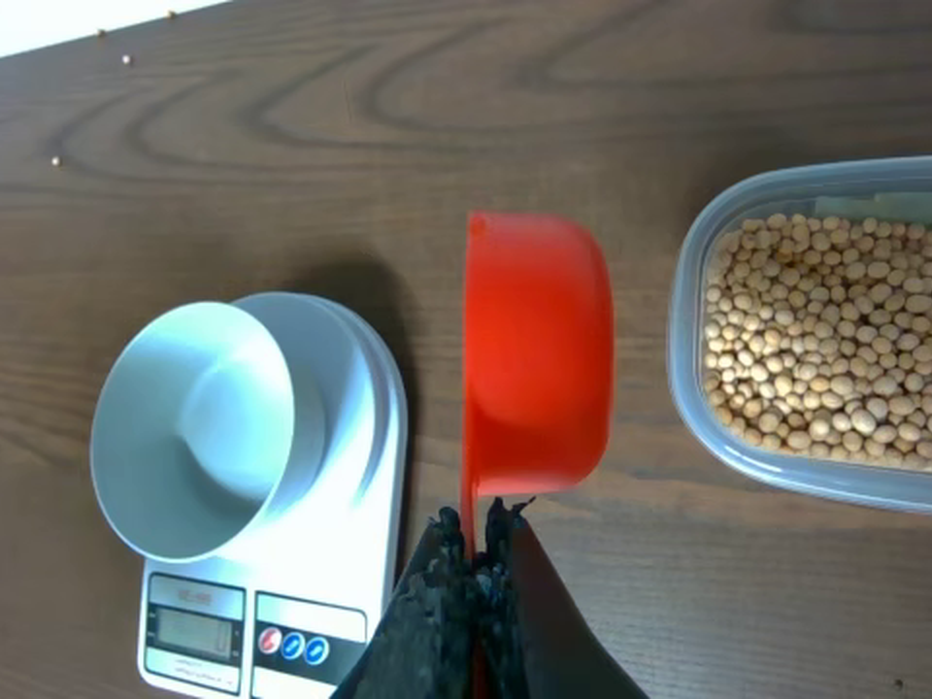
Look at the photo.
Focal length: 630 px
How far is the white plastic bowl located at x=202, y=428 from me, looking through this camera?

around 13.4 inches

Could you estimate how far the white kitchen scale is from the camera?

around 12.6 inches

